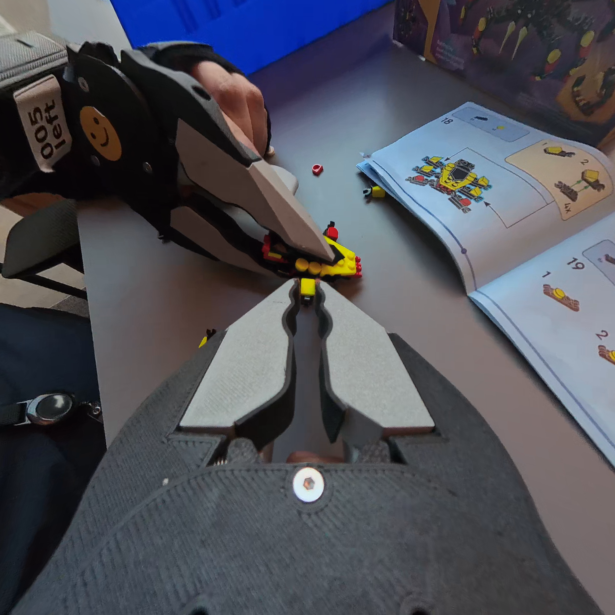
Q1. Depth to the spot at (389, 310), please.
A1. about 6.6 in

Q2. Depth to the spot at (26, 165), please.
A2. about 5.0 in

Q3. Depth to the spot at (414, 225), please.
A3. about 7.2 in

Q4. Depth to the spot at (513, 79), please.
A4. about 7.1 in

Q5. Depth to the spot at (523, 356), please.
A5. about 5.6 in

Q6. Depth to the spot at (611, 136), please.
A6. about 6.4 in

